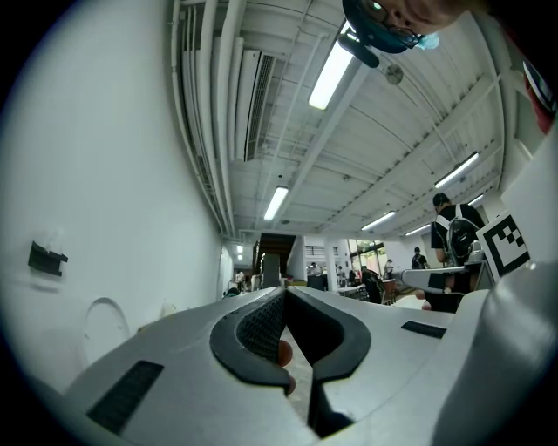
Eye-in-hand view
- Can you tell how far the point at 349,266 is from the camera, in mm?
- about 3970 mm
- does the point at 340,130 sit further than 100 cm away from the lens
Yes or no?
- yes
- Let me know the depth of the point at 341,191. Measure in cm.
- about 261.1 cm
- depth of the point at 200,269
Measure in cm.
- about 218.9 cm
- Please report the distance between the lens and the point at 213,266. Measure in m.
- about 3.212 m
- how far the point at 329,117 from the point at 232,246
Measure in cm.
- about 429.9 cm
